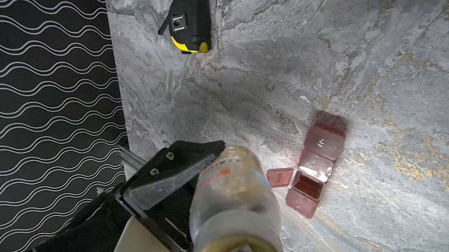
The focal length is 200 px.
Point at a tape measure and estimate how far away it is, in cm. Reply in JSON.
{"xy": [187, 21], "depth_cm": 29.6}
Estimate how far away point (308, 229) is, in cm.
30.3
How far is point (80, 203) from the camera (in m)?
0.627
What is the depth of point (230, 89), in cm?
32.2
